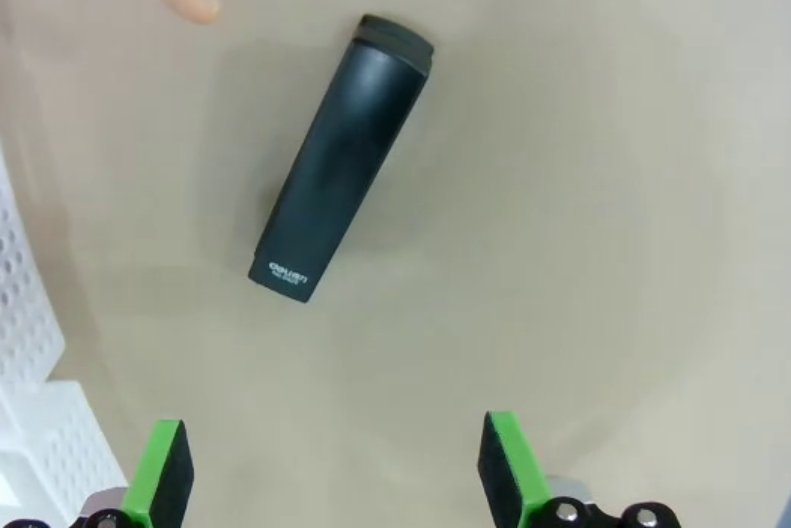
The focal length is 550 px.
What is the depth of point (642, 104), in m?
0.212
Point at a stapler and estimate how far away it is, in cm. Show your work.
Location: (343, 176)
Opposite edges: (303, 141), (374, 176)
Size in the image = sqrt((374 - 303)^2 + (176 - 141)^2) = 79 px
True size: about 2.8 cm
Distance from the camera = focal length * true size / size in the image = 550 * 2.8 / 79 = 19.5 cm
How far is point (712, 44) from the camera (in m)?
0.195
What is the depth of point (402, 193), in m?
0.239
